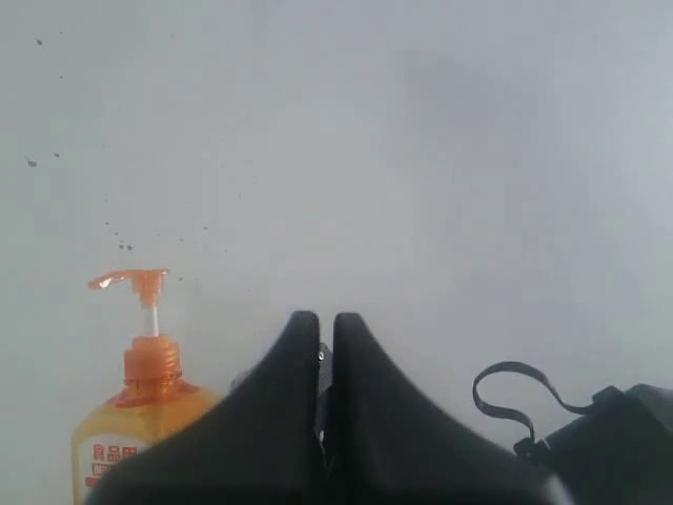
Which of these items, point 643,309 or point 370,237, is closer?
point 370,237

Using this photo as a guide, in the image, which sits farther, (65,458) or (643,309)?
(643,309)

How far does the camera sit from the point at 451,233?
78.2 cm

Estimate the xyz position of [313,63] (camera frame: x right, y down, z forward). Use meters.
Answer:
(-0.026, -0.218, 0.685)

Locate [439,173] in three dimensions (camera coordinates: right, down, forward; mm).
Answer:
(155, -82, 762)

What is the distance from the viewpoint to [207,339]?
67.7cm

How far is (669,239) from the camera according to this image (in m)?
0.91

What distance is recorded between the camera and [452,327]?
0.80m

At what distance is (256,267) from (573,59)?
561 mm

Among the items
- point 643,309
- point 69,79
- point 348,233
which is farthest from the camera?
point 643,309

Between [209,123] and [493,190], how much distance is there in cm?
43.1

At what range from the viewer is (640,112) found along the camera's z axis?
0.83m

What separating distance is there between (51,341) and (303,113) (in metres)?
0.41

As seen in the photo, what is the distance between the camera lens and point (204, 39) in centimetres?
64.2

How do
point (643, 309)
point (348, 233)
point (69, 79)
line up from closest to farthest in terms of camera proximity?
point (69, 79) < point (348, 233) < point (643, 309)

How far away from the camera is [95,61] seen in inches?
24.09

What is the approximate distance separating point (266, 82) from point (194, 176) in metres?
0.15

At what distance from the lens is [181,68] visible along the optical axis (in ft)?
2.10

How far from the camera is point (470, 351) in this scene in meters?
0.82

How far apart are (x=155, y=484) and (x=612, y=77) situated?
91.0cm

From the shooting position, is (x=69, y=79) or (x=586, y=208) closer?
(x=69, y=79)

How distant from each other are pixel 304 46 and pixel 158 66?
185 mm

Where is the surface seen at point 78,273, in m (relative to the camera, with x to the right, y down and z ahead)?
(-0.302, 0.052, 0.616)
